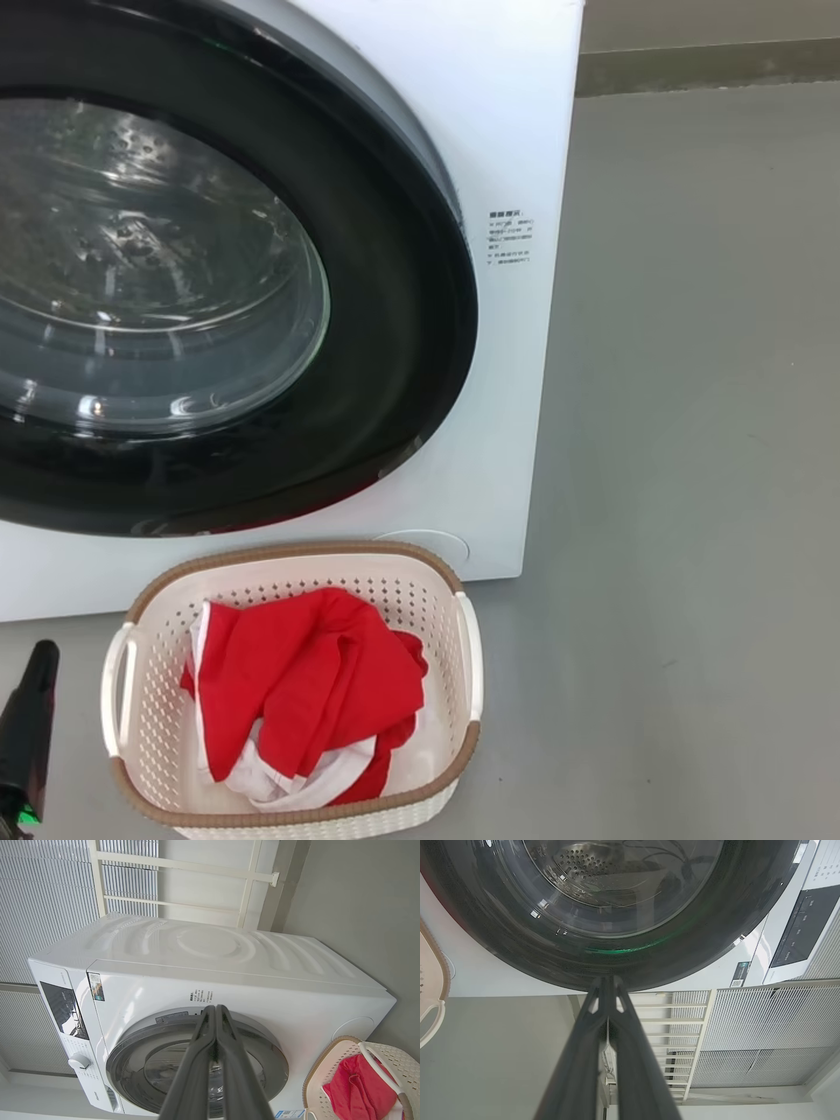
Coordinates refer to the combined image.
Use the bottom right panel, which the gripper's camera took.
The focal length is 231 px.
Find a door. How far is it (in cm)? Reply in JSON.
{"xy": [460, 898], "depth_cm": 32.7}
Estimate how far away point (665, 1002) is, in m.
1.890
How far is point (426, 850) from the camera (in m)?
0.288
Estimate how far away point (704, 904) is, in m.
0.343
